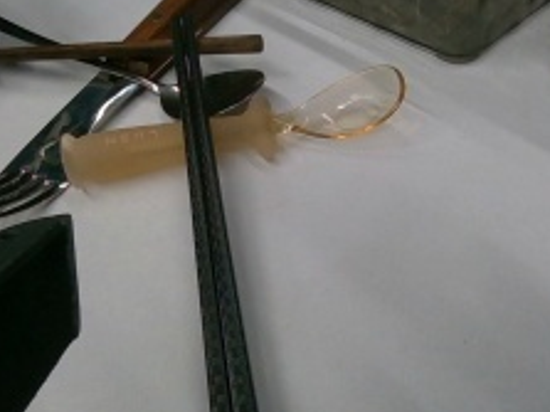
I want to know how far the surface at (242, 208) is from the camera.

Around 0.187 m

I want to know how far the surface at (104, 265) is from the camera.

Around 0.180 m

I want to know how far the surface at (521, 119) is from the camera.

Around 0.195 m

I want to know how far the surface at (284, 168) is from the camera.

Around 0.197 m

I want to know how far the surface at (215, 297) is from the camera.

Around 0.151 m

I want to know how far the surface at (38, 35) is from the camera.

Around 0.266 m

